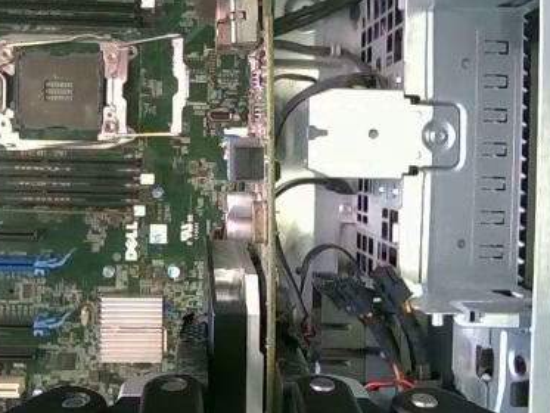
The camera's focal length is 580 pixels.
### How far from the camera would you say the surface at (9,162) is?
approx. 37.0 cm

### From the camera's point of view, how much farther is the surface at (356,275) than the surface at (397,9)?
approx. 7.4 cm

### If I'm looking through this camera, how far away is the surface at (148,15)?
approx. 37.5 cm

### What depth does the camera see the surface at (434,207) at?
approx. 33.3 cm

